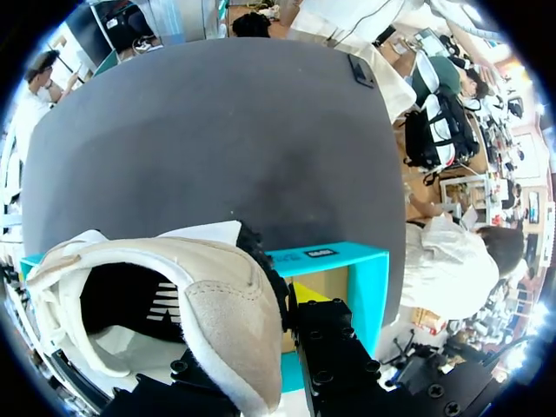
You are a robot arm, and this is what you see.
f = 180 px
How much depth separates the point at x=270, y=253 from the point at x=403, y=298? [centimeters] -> 29.9 cm
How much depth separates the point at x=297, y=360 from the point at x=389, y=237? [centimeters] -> 10.2 cm
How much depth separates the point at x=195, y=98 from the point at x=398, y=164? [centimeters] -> 11.0 cm
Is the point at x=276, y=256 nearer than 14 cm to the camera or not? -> no
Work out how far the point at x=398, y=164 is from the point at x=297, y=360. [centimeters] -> 62.1 cm
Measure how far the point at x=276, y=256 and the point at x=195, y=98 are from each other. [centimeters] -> 40.8 cm
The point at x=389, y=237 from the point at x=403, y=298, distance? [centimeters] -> 50.3 cm
